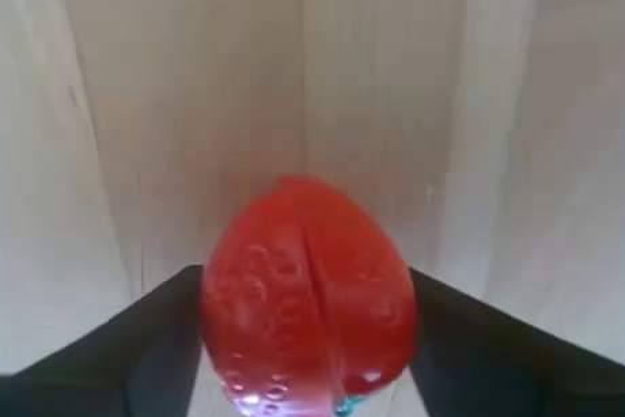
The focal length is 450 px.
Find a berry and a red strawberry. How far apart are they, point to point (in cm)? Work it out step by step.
Berry: at (216, 318), depth: about 7.9 cm
Red strawberry: at (305, 303), depth: about 7.3 cm
Offset across the image: about 1.5 cm
Depth offset = 7.9 - 7.3 = 0.6 cm
Straight-line distance = sqrt(offset across the image^2 + depth offset^2) = sqrt(1.5^2 + 0.6^2) = 1.6 cm
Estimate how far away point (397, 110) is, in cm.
9.2
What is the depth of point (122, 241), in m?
0.106
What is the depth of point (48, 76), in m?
0.091
